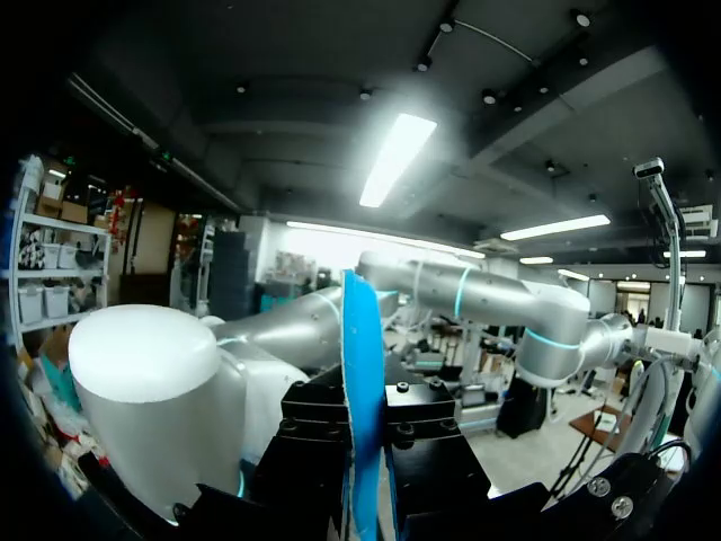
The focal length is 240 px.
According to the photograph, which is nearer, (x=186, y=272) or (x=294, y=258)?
(x=186, y=272)

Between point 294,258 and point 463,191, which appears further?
point 294,258

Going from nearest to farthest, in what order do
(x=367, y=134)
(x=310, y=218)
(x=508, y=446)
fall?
(x=508, y=446)
(x=367, y=134)
(x=310, y=218)

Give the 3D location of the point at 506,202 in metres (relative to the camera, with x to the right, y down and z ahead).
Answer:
(2.359, -1.263, 3.408)

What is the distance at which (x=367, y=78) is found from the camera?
5.391 ft

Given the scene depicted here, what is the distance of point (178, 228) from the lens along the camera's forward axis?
3.51 metres

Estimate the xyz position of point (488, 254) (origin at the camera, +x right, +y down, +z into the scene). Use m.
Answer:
(2.807, -0.526, 5.012)

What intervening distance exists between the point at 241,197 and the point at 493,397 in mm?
4911

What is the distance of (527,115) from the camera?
125.5 cm

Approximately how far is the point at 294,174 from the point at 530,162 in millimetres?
3691

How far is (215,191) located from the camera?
11.517 ft

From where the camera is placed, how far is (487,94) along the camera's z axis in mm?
1416

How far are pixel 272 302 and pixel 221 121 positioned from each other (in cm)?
223.0

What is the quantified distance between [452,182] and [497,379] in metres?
2.77

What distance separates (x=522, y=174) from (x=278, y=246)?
471.7 cm

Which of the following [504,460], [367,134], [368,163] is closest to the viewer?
[504,460]

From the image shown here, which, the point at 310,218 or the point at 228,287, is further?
the point at 310,218

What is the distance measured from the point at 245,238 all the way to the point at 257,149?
7.440 feet

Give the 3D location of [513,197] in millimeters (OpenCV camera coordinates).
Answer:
(2355, -1275, 3176)

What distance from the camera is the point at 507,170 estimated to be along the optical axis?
2.38m

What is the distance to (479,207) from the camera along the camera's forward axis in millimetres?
3979

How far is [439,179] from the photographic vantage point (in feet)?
9.73

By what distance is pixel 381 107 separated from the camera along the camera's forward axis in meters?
2.03
